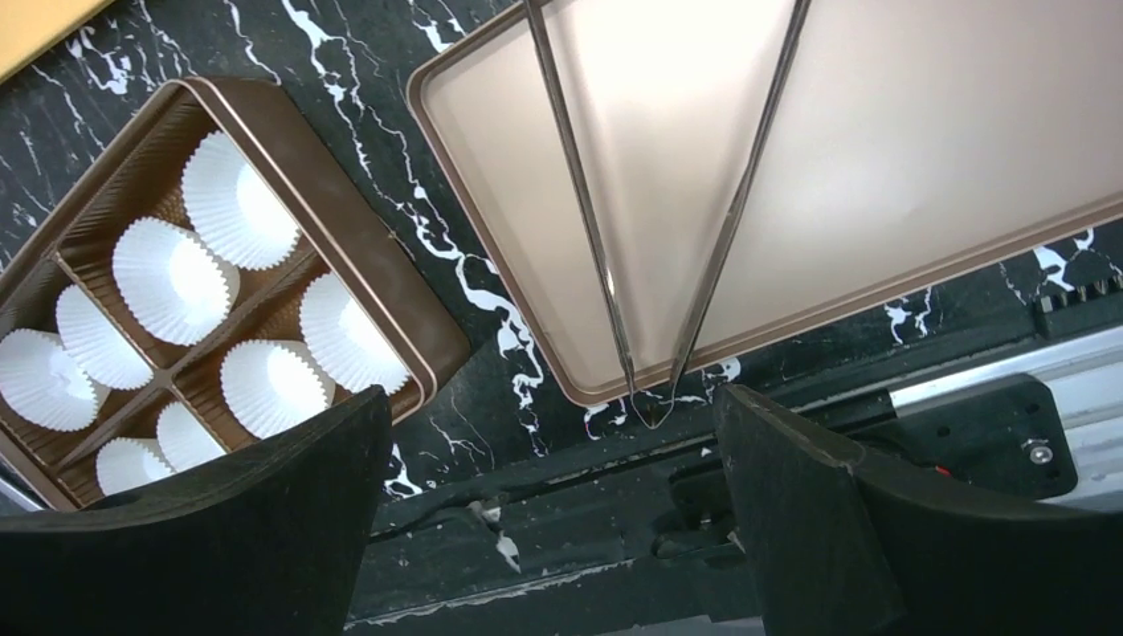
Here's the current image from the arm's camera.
Is the white pleated cup located at <176, 284> small enough across to fit a 3 centimeters opening? (Y/N)

N

What's the distance to the white pleated cup located at <176, 284> from the camera position? Roughly is fine. Reply in plain English.

34 centimeters.

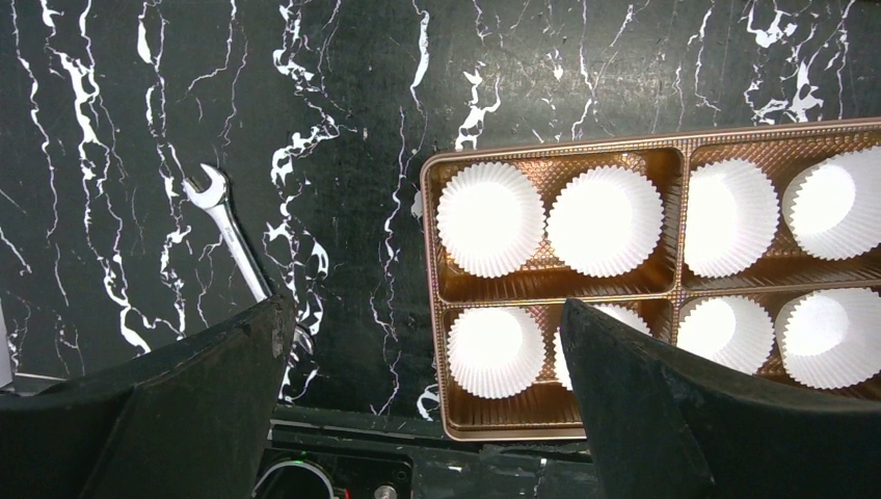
What's the distance to the wrench located at <209, 198> from the camera position? Roughly is fine. Reply in plain English.

34 centimeters.

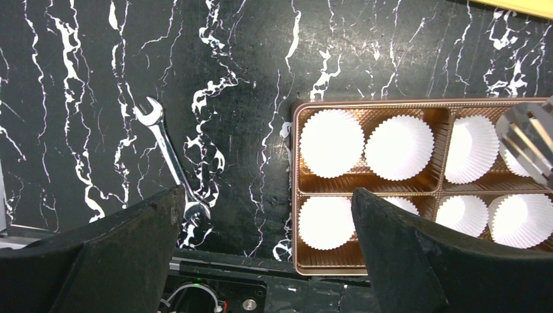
What's the distance to the small spanner located at <196, 208> from the camera position? Roughly is fine. Reply in plain English.

37 centimeters.

